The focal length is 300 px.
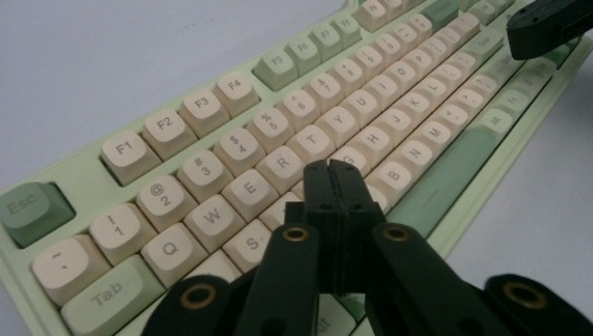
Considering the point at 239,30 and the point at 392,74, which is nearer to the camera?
the point at 392,74

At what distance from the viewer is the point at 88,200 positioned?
0.395ft

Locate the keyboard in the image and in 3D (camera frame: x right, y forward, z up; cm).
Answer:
(210,105), at (-4.0, 14.1, 2.9)

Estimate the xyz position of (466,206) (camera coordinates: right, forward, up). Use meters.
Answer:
(0.079, 0.140, -0.018)

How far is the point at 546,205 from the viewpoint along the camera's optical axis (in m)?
0.171

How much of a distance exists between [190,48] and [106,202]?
0.459 ft

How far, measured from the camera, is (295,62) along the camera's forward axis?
16.7 cm

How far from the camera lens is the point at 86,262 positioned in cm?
10.3

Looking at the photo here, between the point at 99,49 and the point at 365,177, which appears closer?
the point at 365,177

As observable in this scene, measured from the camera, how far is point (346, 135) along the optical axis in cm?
15.0

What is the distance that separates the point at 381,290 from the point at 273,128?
0.091 metres

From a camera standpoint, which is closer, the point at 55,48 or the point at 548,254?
the point at 548,254

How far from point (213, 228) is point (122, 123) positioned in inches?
4.15

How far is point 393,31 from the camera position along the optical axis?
19.2cm

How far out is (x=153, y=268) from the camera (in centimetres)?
10.9

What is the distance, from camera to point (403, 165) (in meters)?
0.143

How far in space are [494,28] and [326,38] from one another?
137mm

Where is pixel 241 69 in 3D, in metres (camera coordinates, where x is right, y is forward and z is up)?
(-0.030, 0.166, 0.054)
